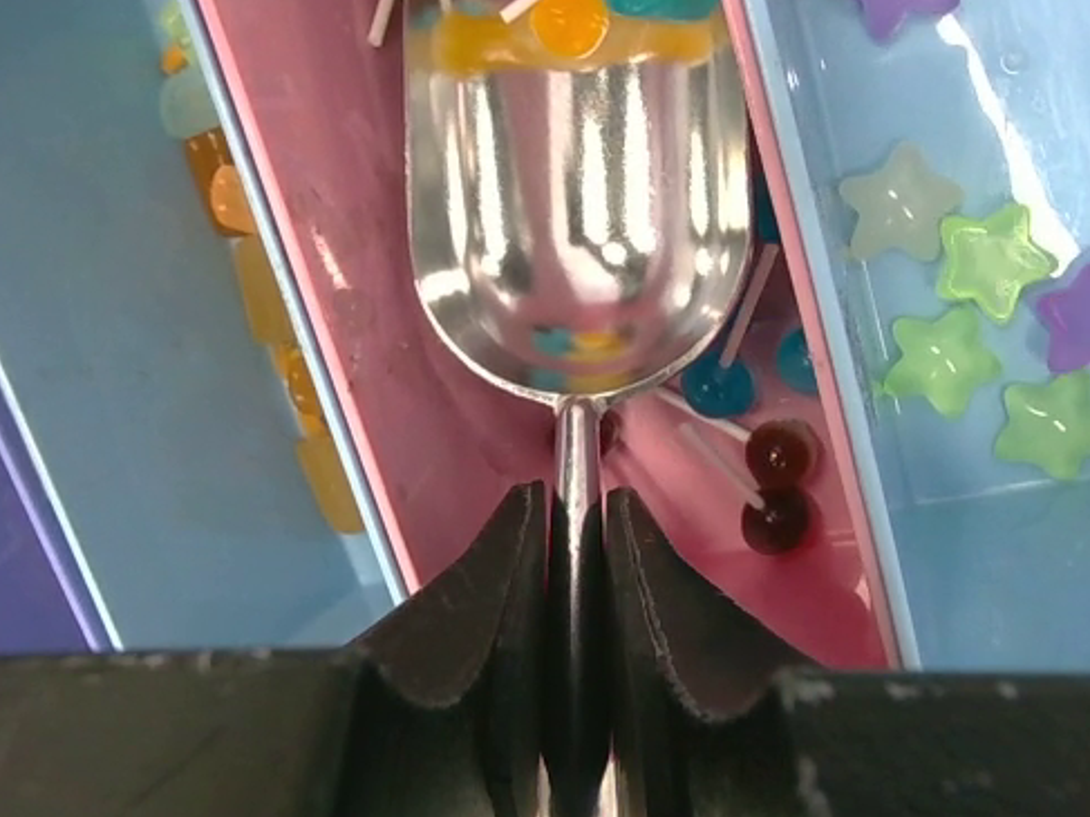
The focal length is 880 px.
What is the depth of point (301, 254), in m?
0.148
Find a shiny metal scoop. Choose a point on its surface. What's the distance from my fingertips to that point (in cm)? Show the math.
Where the fingertips would meet: pixel (575, 507), depth: about 14.9 cm
Shiny metal scoop: pixel (578, 202), depth: about 14.4 cm
Ahead = object depth - fingertip depth = 14.4 - 14.9 = -0.5 cm
Right of the fingertips: about 0.1 cm
Down from the fingertips: about -5.0 cm
Total distance = sqrt(ahead^2 + right^2 + down^2) = sqrt((-0.5)^2 + 0.1^2 + (-5.0)^2) = 5.0 cm
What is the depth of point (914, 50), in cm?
15.7
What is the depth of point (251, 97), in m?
0.142
